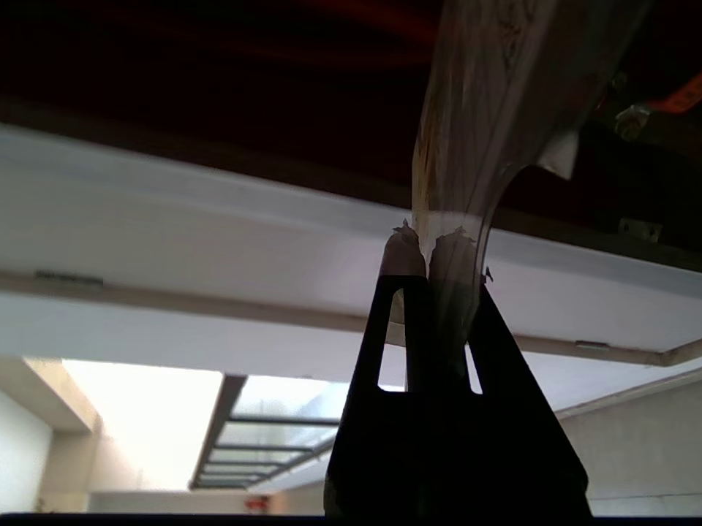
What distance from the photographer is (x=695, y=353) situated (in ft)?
3.68

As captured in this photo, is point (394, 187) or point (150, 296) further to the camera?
point (150, 296)

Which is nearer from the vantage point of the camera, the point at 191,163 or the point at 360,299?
the point at 191,163

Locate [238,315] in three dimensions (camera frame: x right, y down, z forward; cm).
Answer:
(-21.9, 10.4, 94.9)

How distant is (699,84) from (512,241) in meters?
0.13

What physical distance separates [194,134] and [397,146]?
0.439 ft

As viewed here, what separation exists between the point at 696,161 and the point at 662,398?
133.5cm

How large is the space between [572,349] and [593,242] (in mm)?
941

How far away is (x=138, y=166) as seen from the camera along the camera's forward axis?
0.811 feet

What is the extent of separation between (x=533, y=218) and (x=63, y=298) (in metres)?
0.86

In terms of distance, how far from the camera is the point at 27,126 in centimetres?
23.4

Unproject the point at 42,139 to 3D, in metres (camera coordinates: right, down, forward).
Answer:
(-0.145, -0.058, 0.233)

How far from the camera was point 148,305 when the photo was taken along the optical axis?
91.7 centimetres

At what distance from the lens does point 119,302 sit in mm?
904

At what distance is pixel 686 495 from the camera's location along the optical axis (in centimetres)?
127.0

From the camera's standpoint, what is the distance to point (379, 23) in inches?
11.23

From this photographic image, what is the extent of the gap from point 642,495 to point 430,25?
167.0 centimetres

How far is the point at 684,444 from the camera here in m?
1.29

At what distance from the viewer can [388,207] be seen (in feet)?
0.91

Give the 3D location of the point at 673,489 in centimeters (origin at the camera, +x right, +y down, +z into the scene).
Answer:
(94.6, 66.4, 130.6)

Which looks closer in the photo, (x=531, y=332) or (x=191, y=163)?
(x=191, y=163)
